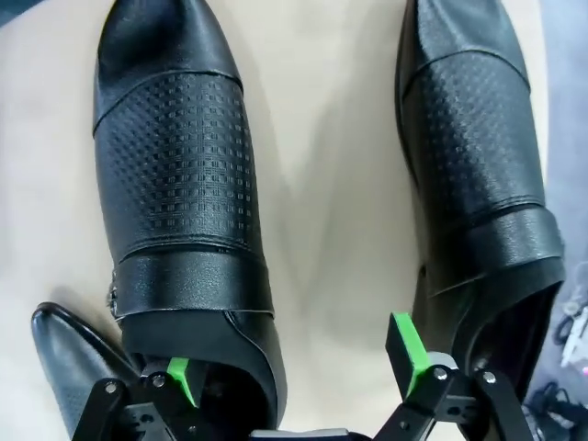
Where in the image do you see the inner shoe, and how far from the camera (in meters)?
[175, 184], 0.124 meters

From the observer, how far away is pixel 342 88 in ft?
0.556

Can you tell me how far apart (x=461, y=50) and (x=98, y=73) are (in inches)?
7.04

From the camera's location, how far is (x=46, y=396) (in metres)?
0.262

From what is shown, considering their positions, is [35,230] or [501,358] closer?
[501,358]

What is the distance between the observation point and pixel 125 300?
118 mm

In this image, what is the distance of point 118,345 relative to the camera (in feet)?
0.753

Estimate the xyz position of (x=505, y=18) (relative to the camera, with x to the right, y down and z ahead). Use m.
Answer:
(0.117, -0.114, 0.131)

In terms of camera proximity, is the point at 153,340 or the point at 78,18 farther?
the point at 78,18

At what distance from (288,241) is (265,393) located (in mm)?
103

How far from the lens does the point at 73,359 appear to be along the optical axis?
195 millimetres

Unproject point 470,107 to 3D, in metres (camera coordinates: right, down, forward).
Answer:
(0.081, -0.054, 0.131)

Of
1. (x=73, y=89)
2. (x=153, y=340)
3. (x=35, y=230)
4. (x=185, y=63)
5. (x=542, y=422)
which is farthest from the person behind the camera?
(x=542, y=422)

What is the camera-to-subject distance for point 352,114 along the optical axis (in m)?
0.175

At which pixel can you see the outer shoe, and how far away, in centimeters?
(478,164), 13.1 centimeters

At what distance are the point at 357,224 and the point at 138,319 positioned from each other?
0.135 m

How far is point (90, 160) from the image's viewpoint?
175 mm

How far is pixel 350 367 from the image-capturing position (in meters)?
0.246
